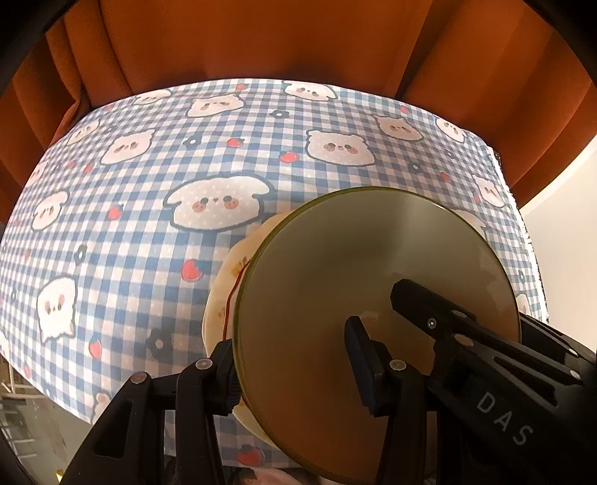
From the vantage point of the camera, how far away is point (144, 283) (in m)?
0.188

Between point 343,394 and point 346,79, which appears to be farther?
point 346,79

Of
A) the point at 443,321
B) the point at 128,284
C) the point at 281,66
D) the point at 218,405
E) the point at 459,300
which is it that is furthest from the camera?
the point at 281,66

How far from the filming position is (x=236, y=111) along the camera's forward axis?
0.307 metres

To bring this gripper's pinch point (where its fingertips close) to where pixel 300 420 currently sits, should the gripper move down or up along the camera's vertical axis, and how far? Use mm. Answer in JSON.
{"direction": "down", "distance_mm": 34}

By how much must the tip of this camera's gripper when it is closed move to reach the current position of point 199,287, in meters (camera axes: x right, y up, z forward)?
(-0.093, 0.010, 0.066)

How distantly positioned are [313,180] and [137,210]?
0.216 m

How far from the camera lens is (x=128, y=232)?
8.04 inches

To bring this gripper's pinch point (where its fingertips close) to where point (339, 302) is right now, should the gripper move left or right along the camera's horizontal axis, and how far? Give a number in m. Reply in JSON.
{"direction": "right", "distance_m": 0.021}

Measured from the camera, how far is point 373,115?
36.0 centimetres

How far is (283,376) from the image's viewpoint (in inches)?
3.55

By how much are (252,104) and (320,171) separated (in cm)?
19.7

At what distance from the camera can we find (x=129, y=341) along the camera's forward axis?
164mm

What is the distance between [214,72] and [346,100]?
0.925 feet

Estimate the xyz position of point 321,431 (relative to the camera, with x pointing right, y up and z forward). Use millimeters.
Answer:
(9, -76, 82)

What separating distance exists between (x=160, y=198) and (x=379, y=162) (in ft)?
0.977

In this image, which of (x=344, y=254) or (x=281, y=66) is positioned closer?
(x=344, y=254)

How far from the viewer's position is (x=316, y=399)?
0.096 m

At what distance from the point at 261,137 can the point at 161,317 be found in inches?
10.15

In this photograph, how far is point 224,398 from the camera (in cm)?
6.5

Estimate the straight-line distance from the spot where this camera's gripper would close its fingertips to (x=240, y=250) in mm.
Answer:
74

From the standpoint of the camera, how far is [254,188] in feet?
0.810

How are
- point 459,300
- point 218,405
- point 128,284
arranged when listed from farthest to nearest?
point 128,284
point 459,300
point 218,405

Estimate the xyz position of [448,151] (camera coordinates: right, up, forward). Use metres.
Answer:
(0.306, 0.226, 0.363)

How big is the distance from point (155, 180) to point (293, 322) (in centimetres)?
25.8

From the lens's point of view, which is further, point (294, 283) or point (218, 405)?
point (294, 283)

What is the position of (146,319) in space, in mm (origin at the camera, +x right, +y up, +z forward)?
(-145, -55, 176)
